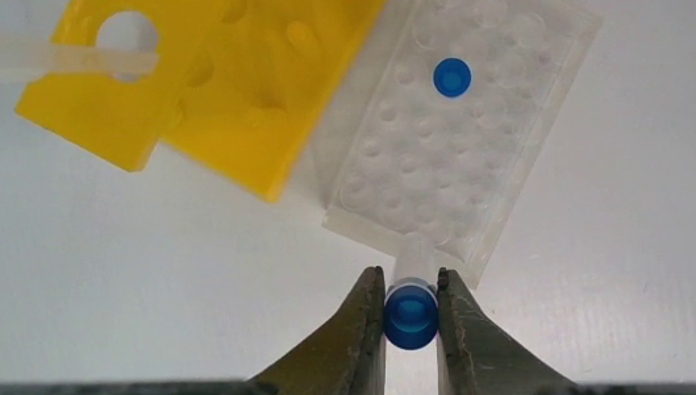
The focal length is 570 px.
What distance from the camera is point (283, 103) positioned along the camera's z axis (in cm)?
26.1

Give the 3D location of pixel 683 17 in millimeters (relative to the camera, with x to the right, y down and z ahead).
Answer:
(168, -90, 265)

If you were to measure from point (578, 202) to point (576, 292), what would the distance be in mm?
49

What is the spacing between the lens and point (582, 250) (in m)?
0.283

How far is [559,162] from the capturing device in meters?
0.276

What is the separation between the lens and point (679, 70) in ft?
0.883

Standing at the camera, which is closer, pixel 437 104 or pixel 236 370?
pixel 437 104

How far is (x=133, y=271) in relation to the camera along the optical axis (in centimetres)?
28.6

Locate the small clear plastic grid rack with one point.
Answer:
(478, 145)

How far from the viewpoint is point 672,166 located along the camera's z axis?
0.276 meters

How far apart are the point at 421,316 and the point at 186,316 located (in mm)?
193

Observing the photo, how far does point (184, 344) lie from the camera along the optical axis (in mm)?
291

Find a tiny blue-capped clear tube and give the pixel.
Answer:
(412, 320)

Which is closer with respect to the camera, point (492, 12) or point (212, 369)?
point (492, 12)

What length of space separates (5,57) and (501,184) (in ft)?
0.684

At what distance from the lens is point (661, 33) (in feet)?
0.875

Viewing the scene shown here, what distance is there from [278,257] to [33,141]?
122mm

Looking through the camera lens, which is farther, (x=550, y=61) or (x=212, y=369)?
(x=212, y=369)

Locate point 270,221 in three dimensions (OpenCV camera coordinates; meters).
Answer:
(-0.037, 0.012, 0.282)
